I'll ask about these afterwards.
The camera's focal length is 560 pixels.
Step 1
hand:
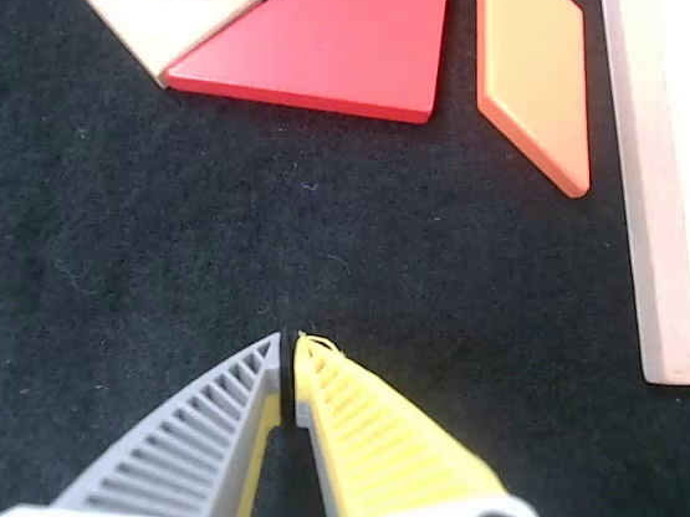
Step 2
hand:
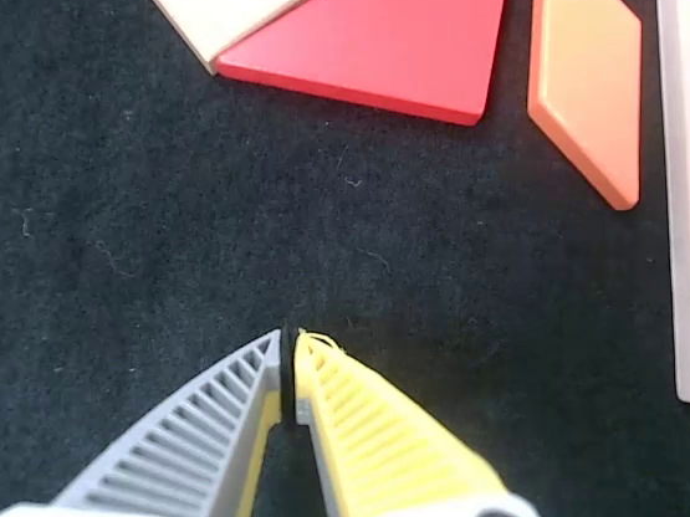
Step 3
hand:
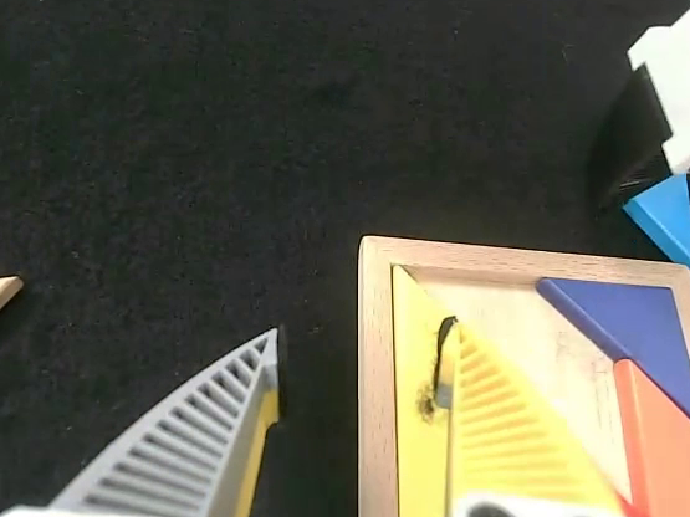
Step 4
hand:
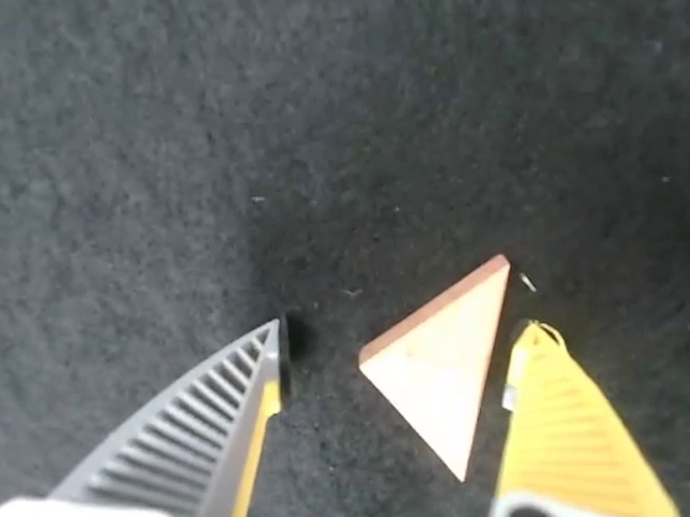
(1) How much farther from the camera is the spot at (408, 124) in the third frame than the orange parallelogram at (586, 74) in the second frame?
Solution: 7.4 cm
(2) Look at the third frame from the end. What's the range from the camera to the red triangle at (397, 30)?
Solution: ~15.1 cm
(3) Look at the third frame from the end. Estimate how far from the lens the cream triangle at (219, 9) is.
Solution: ~15.0 cm
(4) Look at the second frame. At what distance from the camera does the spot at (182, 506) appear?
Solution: ~7.9 cm
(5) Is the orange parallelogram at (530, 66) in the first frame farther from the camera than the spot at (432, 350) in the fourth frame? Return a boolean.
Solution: true
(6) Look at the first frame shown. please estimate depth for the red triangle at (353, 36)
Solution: ~15.1 cm
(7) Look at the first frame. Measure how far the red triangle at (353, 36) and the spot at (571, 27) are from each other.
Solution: ~5.7 cm
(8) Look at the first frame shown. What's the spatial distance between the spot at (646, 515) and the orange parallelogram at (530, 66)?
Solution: ~11.5 cm
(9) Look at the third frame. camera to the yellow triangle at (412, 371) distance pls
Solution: ~17.9 cm
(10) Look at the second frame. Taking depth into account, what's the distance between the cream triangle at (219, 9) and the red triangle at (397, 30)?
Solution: ~4.8 cm
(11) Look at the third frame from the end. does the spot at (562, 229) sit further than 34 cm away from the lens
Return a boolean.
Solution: false
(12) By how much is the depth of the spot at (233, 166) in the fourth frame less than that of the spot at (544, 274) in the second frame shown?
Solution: 4.3 cm
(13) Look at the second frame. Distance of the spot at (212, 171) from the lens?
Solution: ~14.7 cm
